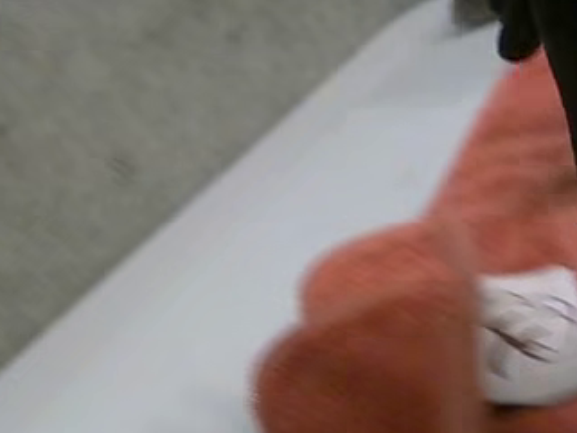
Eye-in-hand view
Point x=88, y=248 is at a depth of 65.8 cm.
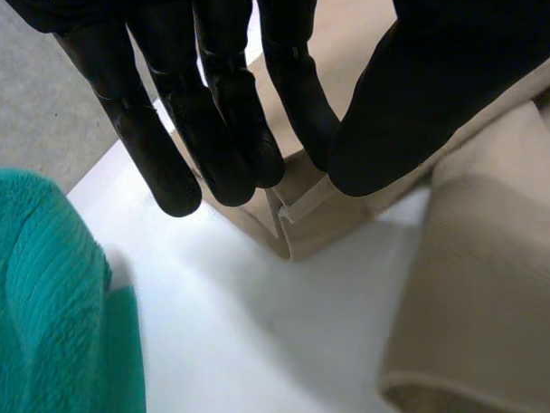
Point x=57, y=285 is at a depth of 15.9 cm.
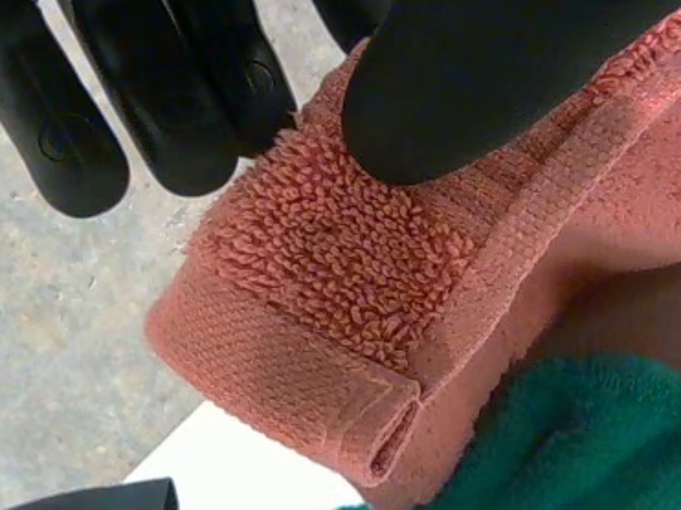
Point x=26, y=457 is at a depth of 61.9 cm.
